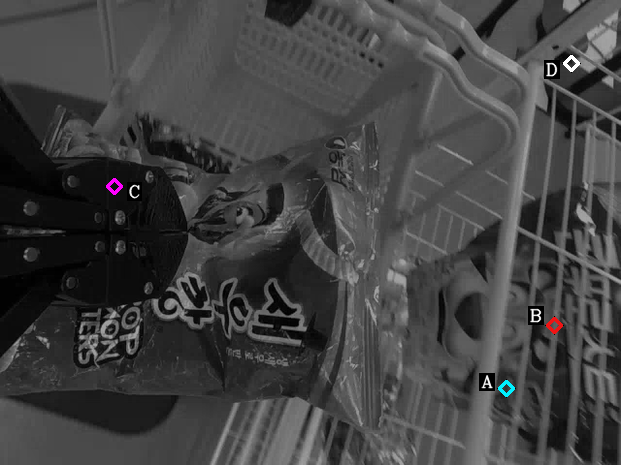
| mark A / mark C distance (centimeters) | 41.3 |
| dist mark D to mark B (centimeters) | 221.4 |
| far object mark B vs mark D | mark D |
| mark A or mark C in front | mark C |
